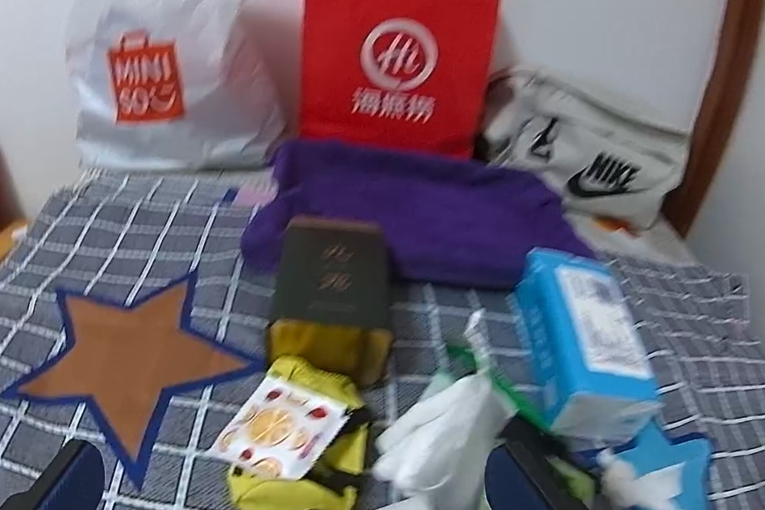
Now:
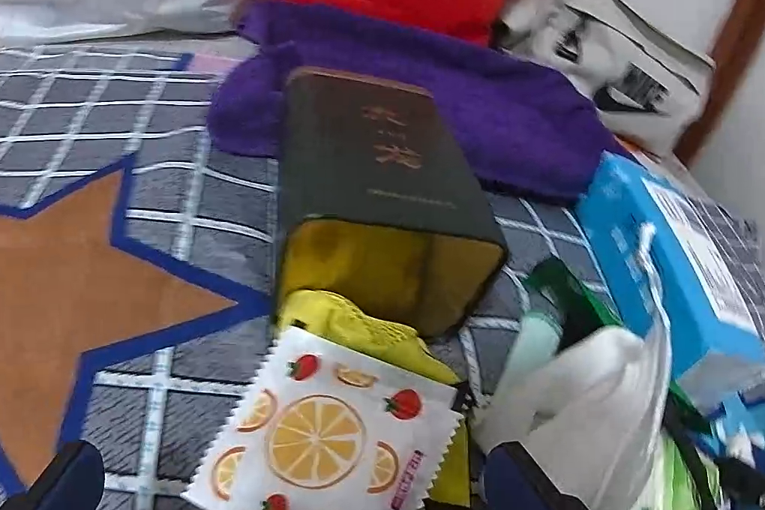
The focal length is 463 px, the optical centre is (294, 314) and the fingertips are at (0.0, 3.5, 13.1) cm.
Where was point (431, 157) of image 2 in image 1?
[359, 280]
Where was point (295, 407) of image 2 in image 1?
[265, 412]
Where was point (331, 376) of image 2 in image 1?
[285, 398]
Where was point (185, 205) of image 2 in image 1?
[225, 305]
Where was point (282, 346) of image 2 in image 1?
[265, 384]
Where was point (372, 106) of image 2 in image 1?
[331, 246]
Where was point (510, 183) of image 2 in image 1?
[454, 280]
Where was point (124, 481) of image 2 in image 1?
[180, 450]
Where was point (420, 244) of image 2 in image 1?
[354, 332]
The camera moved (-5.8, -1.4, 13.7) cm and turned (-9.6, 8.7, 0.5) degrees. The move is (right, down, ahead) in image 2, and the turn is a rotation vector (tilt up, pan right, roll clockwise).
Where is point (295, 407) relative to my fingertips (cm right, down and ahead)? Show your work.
Match in image 1: (265, 412)
Lens distortion: small
Without the rotation = (265, 412) rotated by (9.6, -8.7, -0.5) degrees = (195, 335)
Parallax in x = 195 - 295 = -100 px
Pixels from centre = 195 - 294 = -99 px
Depth = (focal length × move right - pixels from centre × move ahead) / parallax = (463 × (-5.8) - (-99) × 13.7) / (-100) = (-2685.4 - (-1356.3)) / (-100) = -1329.1 / (-100) = 13.3 cm
Right of the camera = (x - centre x) × depth / focal length = (295 - 294) × 13.3 / 463 = 0.0 cm
Down from the camera = (y - centre y) × depth / focal length = (407 - 314) × 13.3 / 463 = 2.7 cm
Offset = (right, down, depth) - fingertips = (0.0, 2.7, 13.3) - (0.0, 3.5, 13.1) = (0.0, -0.8, 0.2) cm
Is that point where the fingertips would close? yes
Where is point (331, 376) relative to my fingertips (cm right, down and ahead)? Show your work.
Match in image 1: (285, 398)
Lens distortion: small
Without the rotation = (285, 398) rotated by (9.6, -8.7, -0.5) degrees = (215, 320)
Parallax in x = 215 - 331 = -116 px
Pixels from centre = 215 - 294 = -79 px
Depth = (focal length × move right - pixels from centre × move ahead) / parallax = (463 × (-5.8) - (-79) × 13.7) / (-116) = (-2685.4 - (-1082.3)) / (-116) = -1603.1 / (-116) = 13.8 cm
Right of the camera = (x - centre x) × depth / focal length = (331 - 294) × 13.8 / 463 = 1.1 cm
Down from the camera = (y - centre y) × depth / focal length = (376 - 314) × 13.8 / 463 = 1.8 cm
Offset = (right, down, depth) - fingertips = (1.1, 1.8, 13.8) - (0.0, 3.5, 13.1) = (1.1, -1.7, 0.7) cm
Is that point where the fingertips would close? maybe
